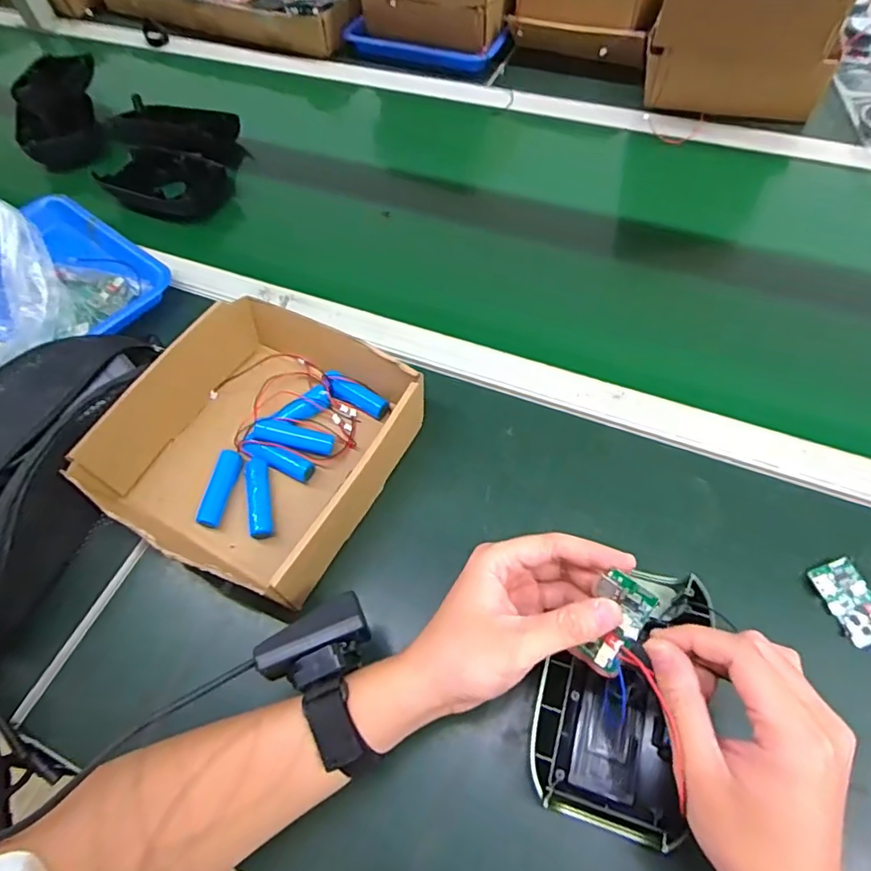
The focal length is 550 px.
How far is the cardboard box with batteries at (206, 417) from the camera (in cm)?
46.9
